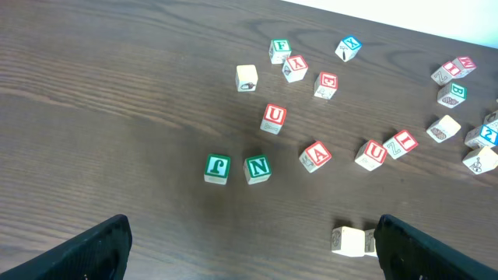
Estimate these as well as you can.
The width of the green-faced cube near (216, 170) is 2.9 centimetres.
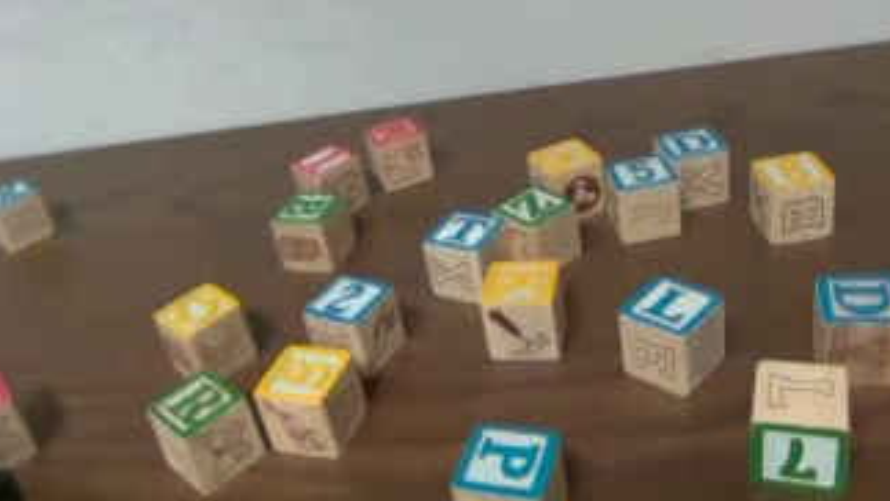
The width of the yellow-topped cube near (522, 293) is 3.2 centimetres.
